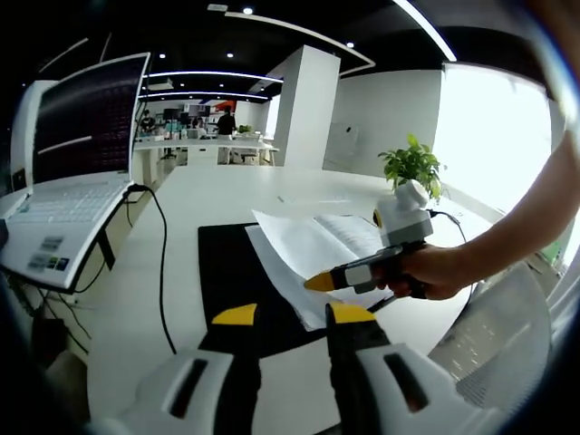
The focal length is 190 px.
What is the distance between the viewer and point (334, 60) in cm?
237.8

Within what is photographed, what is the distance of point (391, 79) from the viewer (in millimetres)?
2335

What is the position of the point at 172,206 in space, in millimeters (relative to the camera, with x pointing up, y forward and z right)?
(32, 478, -352)

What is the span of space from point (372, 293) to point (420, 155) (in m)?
0.898

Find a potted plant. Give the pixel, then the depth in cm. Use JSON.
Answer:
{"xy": [413, 163], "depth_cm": 83.0}

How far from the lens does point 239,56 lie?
316.3 cm

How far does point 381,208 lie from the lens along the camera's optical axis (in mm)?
222

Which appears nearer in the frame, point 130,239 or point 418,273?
point 418,273

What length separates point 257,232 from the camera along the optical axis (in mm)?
428

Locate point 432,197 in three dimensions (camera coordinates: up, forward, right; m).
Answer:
(0.116, 0.887, 0.808)

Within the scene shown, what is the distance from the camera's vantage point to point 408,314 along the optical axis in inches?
9.79

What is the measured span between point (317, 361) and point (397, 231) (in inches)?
7.14

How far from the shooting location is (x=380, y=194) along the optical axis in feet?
3.200

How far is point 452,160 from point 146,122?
7133mm

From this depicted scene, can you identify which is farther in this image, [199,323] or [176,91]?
[176,91]

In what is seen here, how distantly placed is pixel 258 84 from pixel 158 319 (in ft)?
23.425

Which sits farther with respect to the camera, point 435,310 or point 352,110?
point 352,110

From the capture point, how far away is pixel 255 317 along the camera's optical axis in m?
0.092
